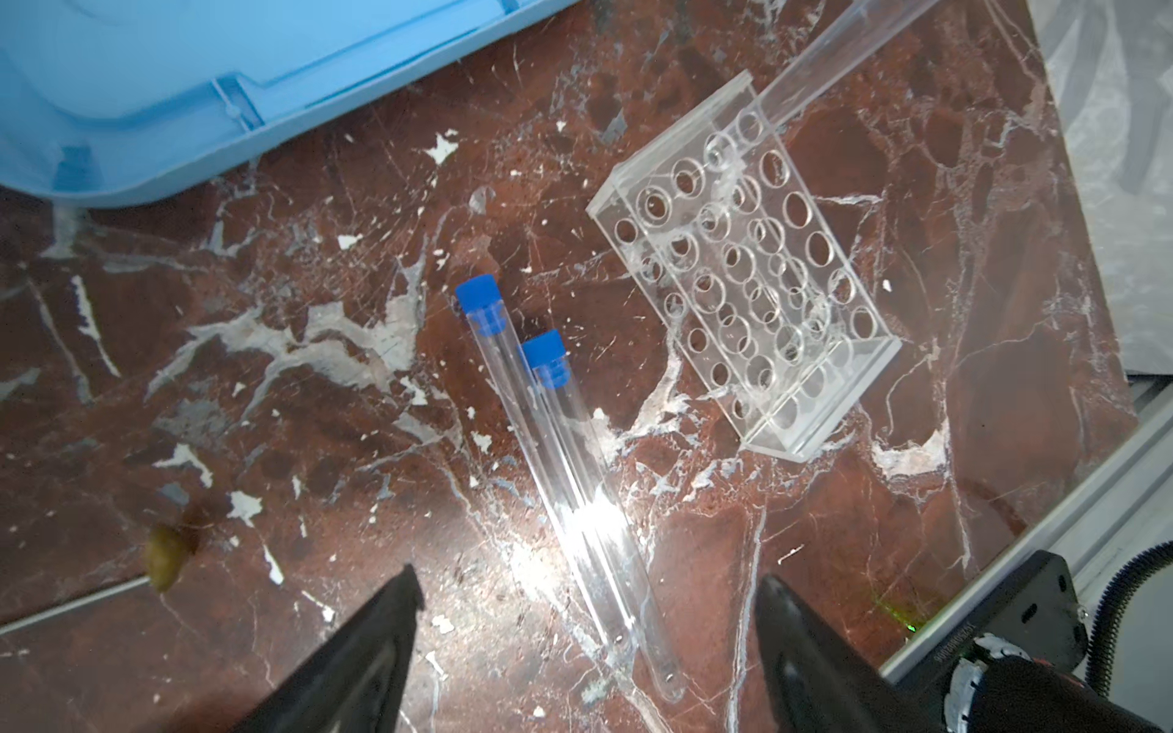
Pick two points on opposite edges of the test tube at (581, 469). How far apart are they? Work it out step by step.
True span ≈ 16.6 cm
Edge pixels: (532, 339), (667, 699)
Span in pixels = √((667 - 532)² + (699 - 339)²) = 384 px
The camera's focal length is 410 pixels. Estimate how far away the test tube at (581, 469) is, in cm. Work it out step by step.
Distance from the camera = focal length · true span / span in pixels = 410 · 16.6 / 384 = 17.7 cm
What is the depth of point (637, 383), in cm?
18.8
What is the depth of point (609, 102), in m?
0.19
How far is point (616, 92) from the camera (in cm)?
18.7
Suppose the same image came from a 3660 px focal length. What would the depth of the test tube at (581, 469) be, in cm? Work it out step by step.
Distance from the camera = focal length · true span / span in pixels = 3660 · 16.6 / 384 = 158.2 cm
